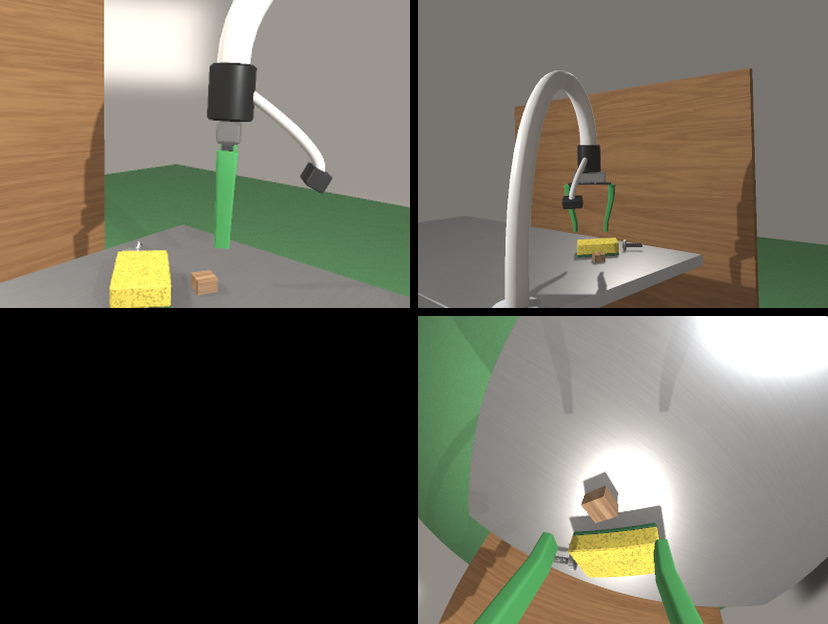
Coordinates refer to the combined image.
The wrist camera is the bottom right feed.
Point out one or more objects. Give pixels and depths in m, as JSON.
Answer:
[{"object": "sponge", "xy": [615, 551], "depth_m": 0.196}, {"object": "bolt", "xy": [566, 560], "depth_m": 0.247}, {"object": "block", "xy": [599, 504], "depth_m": 0.181}]

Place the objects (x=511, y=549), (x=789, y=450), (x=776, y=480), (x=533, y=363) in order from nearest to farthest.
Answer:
(x=533, y=363)
(x=789, y=450)
(x=776, y=480)
(x=511, y=549)

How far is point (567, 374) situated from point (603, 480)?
112 mm

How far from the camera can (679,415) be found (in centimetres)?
15.2

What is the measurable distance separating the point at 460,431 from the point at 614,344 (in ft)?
5.751

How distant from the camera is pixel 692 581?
1.005 ft

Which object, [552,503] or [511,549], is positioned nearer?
[552,503]

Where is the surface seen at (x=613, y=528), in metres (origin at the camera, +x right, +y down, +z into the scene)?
(-0.012, 0.076, 0.224)

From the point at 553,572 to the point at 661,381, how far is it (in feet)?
2.186

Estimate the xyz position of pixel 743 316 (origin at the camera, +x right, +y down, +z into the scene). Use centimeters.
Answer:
(11.3, -14.3, 9.6)

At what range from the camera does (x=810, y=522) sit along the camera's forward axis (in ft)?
0.758

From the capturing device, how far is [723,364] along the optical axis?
0.409ft

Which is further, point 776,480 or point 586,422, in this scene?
point 776,480

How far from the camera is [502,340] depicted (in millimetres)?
776

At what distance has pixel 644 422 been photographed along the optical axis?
0.157 meters

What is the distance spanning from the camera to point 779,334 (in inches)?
3.76

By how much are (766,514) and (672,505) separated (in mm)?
167

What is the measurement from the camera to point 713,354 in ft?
0.397
